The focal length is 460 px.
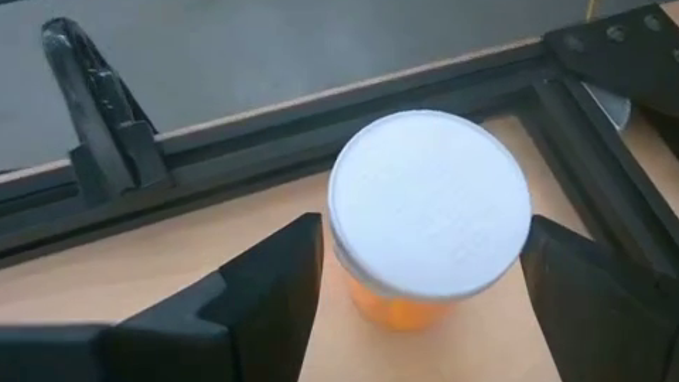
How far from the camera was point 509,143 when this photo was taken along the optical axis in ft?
0.60

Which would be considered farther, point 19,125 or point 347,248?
point 19,125

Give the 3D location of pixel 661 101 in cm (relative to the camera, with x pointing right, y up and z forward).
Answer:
(12.4, 3.4, 16.4)

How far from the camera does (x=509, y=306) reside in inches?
6.14

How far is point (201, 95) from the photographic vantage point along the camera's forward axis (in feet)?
4.04

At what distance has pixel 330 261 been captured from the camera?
0.538ft

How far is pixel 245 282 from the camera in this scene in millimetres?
73

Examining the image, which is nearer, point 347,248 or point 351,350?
point 347,248

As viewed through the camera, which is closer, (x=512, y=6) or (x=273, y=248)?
(x=273, y=248)

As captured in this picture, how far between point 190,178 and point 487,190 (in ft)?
0.33

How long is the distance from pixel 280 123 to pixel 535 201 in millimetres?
101

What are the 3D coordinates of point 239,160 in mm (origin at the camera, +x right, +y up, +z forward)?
(-33, 10, 158)

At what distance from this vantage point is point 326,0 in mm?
1394

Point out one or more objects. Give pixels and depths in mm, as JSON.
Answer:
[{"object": "bottle", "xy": [426, 217], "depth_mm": 93}]

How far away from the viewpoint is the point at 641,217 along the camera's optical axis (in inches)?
5.86

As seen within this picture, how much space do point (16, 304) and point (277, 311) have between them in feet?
0.41

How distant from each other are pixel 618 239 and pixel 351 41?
125.4 cm

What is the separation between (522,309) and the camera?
156 mm
